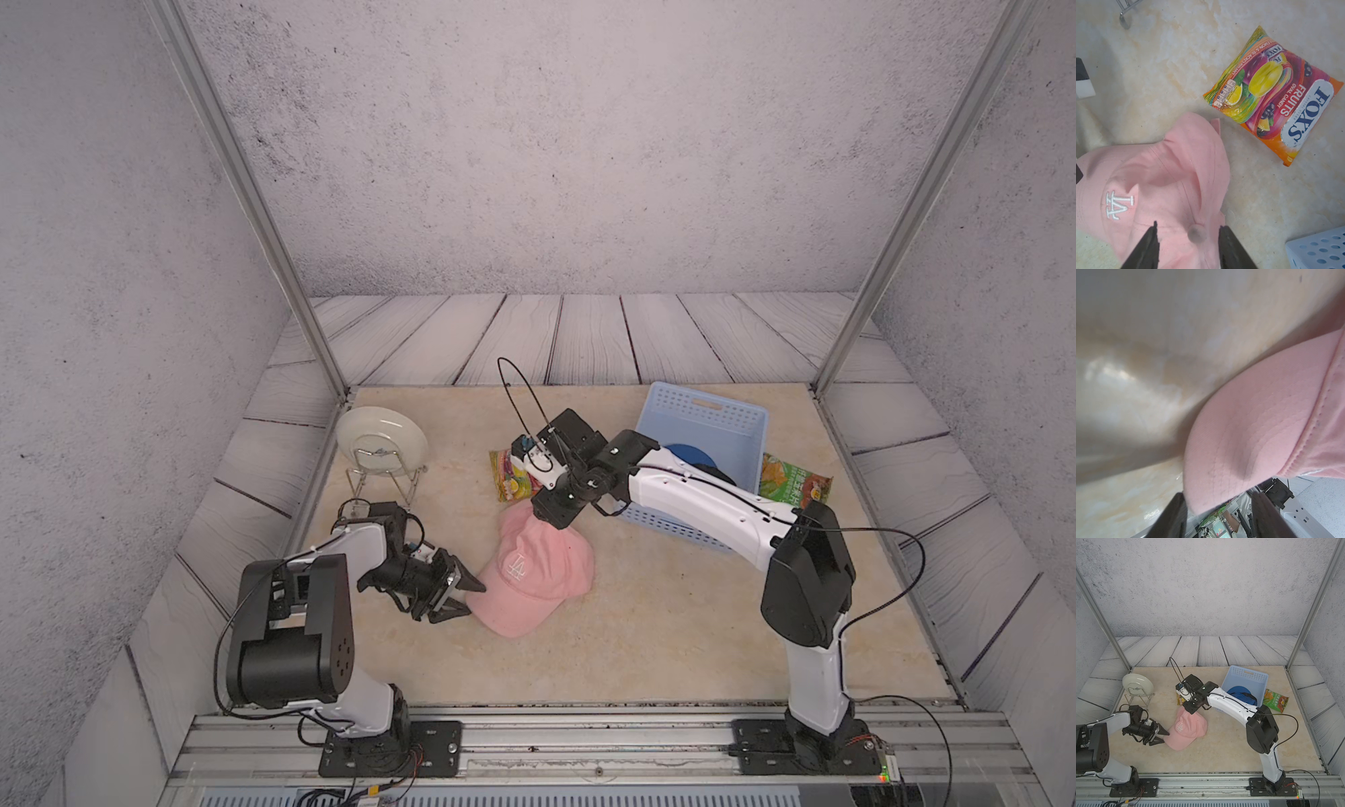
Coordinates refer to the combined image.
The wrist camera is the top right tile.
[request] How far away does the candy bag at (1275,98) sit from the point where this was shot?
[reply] 20.4 cm
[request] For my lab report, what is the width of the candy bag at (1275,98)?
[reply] 14.0 cm
